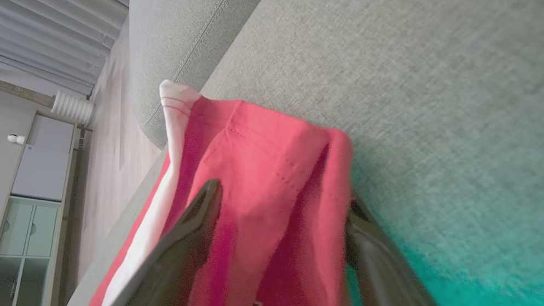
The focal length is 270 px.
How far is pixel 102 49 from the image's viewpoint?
10.712 feet

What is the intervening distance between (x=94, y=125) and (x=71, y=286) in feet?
5.13

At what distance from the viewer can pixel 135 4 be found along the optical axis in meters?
0.61

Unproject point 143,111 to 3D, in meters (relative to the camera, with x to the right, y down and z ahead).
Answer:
(-0.219, -0.070, 0.461)

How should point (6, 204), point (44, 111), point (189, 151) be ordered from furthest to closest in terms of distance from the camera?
point (44, 111)
point (6, 204)
point (189, 151)

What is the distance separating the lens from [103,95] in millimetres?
2825

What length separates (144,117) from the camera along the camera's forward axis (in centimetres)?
46.1

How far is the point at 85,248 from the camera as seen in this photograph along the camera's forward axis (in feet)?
6.00

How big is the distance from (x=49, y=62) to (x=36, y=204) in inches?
83.18

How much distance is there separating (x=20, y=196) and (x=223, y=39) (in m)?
2.34

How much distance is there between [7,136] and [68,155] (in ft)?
2.36

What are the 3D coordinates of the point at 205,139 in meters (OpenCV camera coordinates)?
(-0.039, -0.007, 0.157)

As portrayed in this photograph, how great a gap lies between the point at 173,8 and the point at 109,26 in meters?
3.47

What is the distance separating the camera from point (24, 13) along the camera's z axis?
277.0cm

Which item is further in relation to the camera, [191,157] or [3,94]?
[3,94]

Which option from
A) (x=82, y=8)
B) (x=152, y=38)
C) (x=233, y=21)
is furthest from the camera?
(x=82, y=8)

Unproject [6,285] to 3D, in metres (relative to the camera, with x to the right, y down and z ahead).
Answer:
(-1.648, 0.820, 1.561)

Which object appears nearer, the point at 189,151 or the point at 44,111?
the point at 189,151

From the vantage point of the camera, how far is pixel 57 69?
3233 millimetres

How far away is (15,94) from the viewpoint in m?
2.72

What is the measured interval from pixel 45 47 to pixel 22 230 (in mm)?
2337

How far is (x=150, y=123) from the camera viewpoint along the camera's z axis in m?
0.46

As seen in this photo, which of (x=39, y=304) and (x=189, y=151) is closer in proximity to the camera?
(x=189, y=151)
